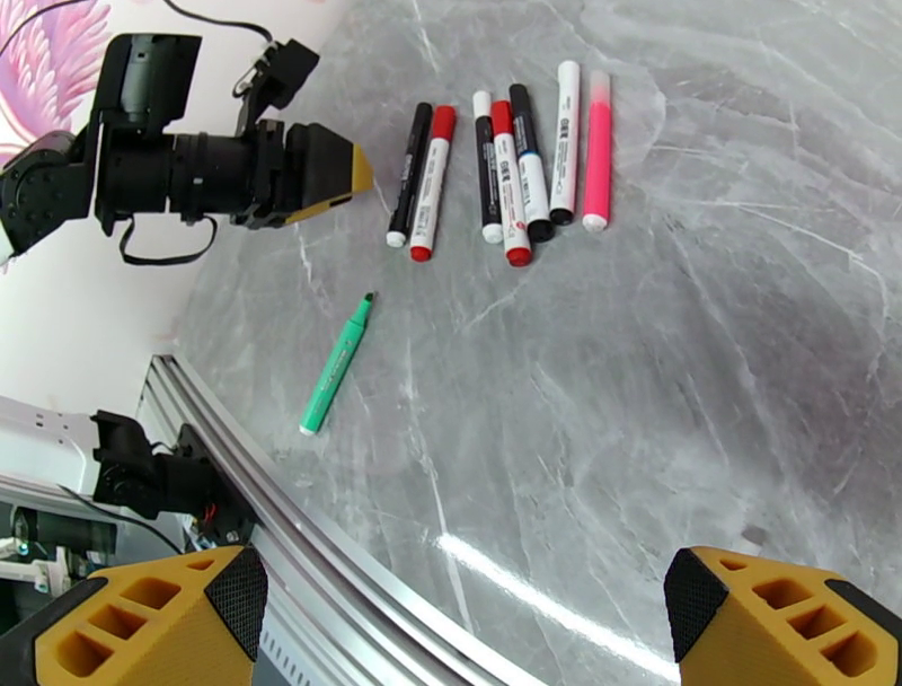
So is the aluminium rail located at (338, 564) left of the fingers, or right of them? Left.
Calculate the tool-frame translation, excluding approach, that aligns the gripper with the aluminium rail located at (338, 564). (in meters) Left: 0.097m, then down: 0.213m.
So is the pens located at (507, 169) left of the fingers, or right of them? Right.
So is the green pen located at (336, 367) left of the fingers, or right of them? Left.
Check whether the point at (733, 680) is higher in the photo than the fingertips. No.
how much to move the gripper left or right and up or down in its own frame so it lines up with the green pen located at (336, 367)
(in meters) Left: 0.101m, then down: 0.097m.
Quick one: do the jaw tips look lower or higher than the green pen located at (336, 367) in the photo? Lower.
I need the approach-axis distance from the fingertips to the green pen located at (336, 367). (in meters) Approximately 0.257m.
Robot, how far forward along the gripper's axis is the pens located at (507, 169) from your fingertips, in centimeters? Approximately 27.5cm.
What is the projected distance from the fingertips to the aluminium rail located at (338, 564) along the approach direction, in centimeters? Approximately 15.6cm.
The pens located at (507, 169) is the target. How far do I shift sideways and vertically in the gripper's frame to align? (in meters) Right: 0.028m, then up: 0.048m.
